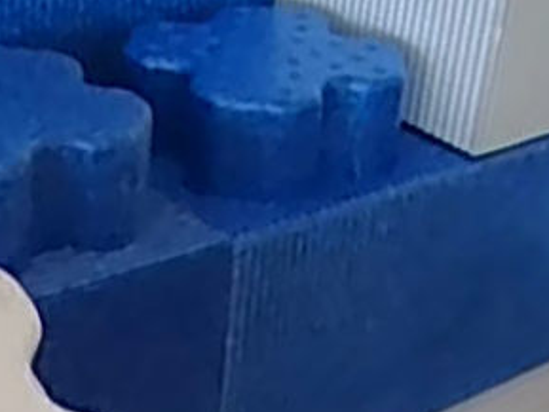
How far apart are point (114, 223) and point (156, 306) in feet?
0.125

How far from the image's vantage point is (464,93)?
2.075ft

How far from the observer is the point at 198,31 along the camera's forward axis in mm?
624

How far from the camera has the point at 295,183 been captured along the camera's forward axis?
0.577 metres

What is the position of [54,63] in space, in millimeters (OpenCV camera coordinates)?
(-98, -63, 565)

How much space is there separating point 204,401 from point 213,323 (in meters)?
0.038

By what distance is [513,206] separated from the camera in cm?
67.5

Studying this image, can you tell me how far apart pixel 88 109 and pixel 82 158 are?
0.027m

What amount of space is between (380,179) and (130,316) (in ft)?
0.506

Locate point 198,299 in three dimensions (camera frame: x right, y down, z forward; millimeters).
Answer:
(-32, 39, 544)

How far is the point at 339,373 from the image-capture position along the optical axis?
63.5 centimetres

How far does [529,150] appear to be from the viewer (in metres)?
0.661

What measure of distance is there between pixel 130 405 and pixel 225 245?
0.250 ft

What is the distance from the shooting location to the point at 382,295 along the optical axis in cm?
63.5

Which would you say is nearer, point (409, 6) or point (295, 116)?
point (295, 116)

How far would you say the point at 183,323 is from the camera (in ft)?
1.788

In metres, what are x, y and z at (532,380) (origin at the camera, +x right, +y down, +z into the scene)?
(0.147, 0.099, 0.767)

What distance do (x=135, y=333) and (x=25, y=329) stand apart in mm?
186

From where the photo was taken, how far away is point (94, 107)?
20.57 inches
